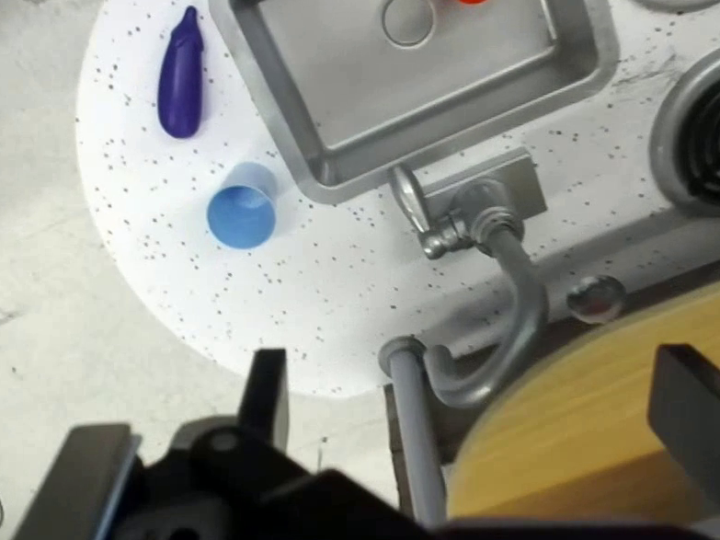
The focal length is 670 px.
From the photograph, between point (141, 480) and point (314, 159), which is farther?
point (314, 159)

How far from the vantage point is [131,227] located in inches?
20.65

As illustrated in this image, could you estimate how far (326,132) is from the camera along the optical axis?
0.563m

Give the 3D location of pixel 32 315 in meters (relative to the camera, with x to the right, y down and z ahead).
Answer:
(-0.579, 0.082, 1.192)

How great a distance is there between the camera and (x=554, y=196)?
522 millimetres

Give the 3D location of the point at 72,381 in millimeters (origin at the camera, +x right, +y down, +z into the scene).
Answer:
(-536, 208, 1251)

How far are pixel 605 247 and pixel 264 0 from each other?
32.6cm

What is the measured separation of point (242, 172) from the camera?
0.498 meters

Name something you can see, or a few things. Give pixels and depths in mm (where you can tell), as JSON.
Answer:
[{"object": "grey post", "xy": [417, 430], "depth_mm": 484}, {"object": "faucet", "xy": [522, 311]}, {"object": "wooden shelf", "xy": [619, 421]}]

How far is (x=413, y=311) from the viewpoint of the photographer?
55.3cm

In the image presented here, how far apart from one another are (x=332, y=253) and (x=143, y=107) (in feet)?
0.571

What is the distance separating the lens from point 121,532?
0.102m

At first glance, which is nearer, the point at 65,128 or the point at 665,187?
the point at 665,187

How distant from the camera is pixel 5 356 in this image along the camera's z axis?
122.9cm

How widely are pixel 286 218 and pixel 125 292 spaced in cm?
73.6

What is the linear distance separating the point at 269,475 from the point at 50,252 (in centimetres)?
115.6

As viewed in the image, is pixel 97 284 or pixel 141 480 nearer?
pixel 141 480

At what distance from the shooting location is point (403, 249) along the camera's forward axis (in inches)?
20.89
